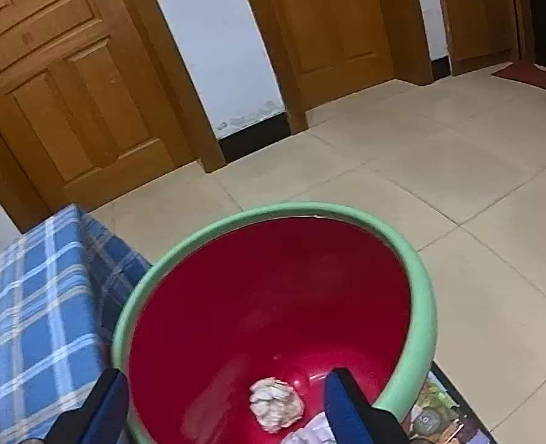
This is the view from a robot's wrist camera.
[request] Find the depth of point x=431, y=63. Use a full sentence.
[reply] The distance between the lens and point x=431, y=63 is 194cm.
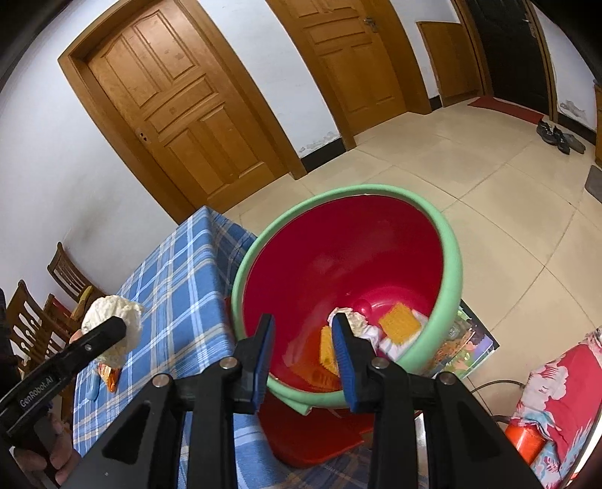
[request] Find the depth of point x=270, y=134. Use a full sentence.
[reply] The distance between the lens and point x=270, y=134 is 138cm.
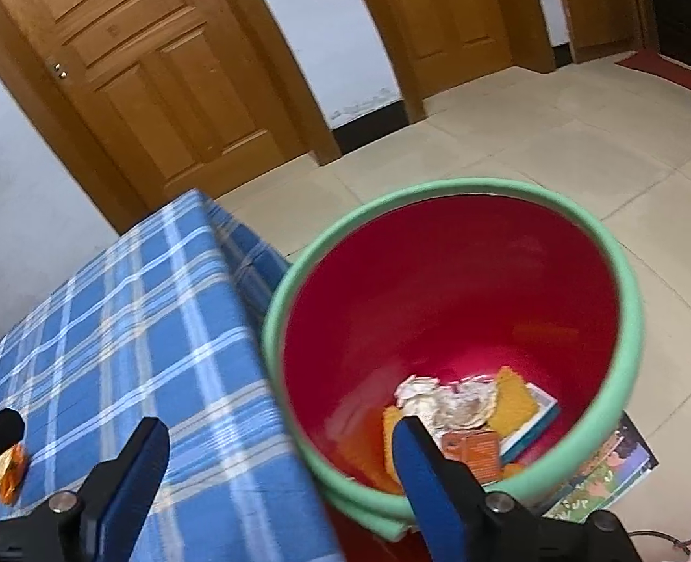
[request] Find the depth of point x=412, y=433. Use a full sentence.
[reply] The distance between the lens and point x=412, y=433 is 10cm.
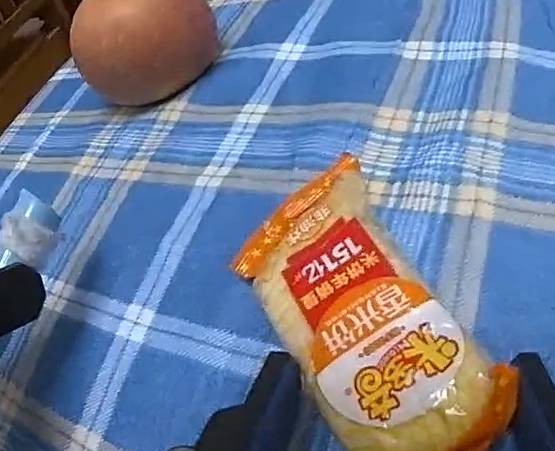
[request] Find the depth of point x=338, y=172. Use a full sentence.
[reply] The distance between the lens and point x=338, y=172 is 16cm.
